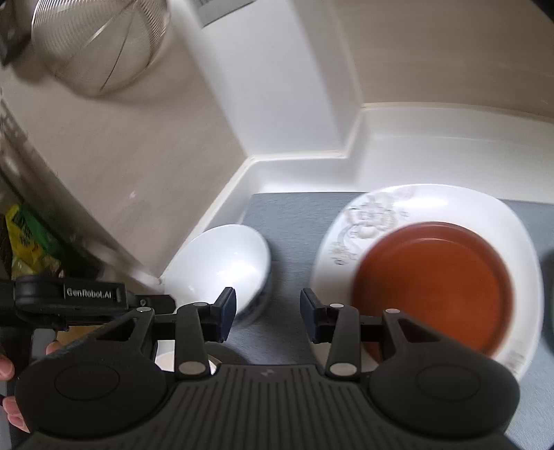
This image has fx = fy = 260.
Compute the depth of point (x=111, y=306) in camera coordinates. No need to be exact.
It's about 0.15m away.

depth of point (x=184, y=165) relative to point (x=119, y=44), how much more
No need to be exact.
Roughly 0.13m farther from the camera.

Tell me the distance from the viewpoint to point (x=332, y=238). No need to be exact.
Somewhere near 0.26m.

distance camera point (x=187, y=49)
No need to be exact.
Roughly 0.25m.

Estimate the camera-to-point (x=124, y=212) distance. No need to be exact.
Its depth is about 0.23m.

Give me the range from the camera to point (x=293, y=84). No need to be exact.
0.26m, roughly.

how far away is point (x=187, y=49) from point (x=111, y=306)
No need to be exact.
Best guess: 0.29m.

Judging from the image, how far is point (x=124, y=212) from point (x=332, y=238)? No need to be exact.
~0.21m

